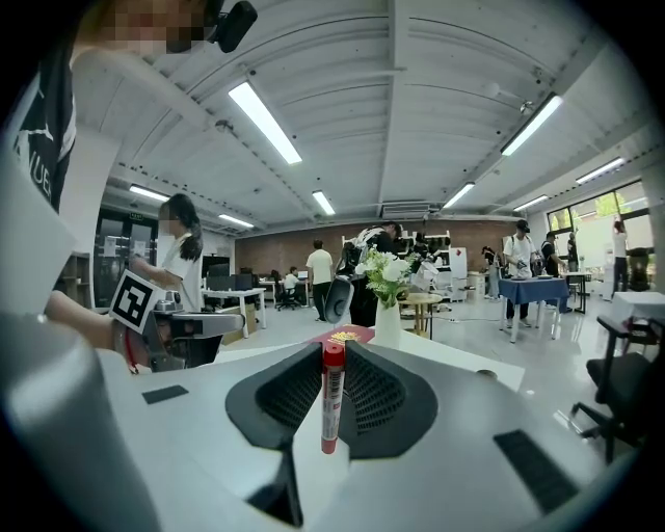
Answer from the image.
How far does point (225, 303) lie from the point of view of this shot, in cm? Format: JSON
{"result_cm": 289.2}
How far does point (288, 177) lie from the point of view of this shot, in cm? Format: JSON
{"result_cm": 275.4}
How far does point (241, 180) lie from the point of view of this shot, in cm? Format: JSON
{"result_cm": 261.7}
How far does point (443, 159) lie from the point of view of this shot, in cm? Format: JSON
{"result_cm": 214.9}
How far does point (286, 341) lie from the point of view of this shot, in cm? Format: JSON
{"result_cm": 224.6}
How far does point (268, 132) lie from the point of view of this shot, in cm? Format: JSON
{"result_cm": 125.3}
